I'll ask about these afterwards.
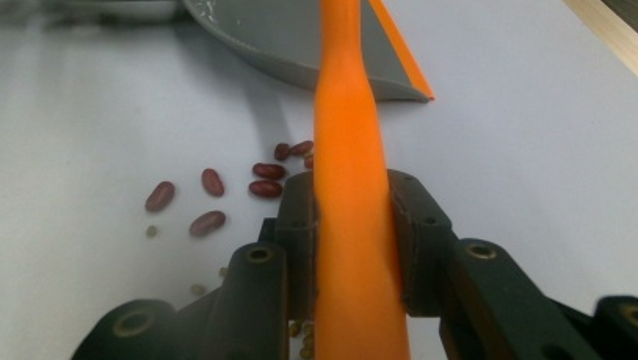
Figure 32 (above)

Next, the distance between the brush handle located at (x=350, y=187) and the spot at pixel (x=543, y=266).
About 5.6 inches apart.
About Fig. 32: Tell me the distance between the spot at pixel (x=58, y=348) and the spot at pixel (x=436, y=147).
Close to 7.8 inches.
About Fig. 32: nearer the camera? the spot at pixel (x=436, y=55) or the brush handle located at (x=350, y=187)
The brush handle located at (x=350, y=187).
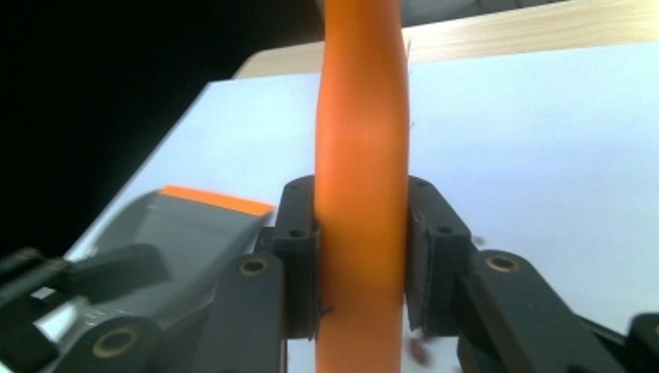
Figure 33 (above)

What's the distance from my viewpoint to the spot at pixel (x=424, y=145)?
I'd say 11.6 inches.
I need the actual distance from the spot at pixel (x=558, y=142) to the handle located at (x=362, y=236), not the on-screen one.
roughly 8.6 inches
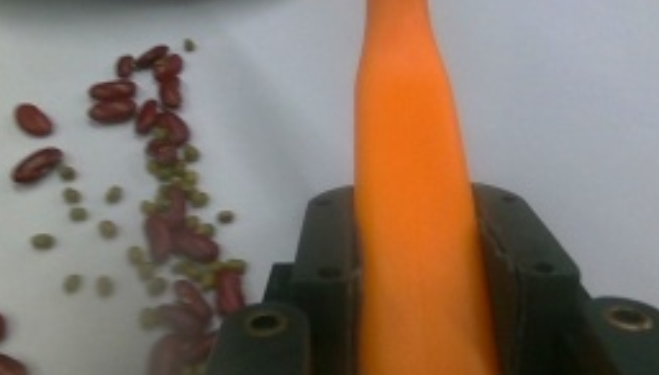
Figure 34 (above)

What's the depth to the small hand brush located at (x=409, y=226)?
About 2.9 inches from the camera.
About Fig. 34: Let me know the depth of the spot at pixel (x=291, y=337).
Its depth is about 2.6 inches.
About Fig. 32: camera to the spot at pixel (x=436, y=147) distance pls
Roughly 7.9 inches.
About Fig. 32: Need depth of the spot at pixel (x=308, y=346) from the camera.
Depth: 4.6 inches.
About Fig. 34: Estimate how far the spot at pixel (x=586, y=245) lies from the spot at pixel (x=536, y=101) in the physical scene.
Best guess: 2.8 inches.
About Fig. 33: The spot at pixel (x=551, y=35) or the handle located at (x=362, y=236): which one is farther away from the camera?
Farther: the spot at pixel (x=551, y=35)
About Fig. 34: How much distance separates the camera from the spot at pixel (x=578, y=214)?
Depth: 7.4 inches.
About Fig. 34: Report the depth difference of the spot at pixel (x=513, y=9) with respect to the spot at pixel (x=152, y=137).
Roughly 2.8 inches farther from the camera.
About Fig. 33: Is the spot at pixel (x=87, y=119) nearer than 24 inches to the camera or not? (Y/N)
N
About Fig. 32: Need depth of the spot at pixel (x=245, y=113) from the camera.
Close to 7.6 inches.
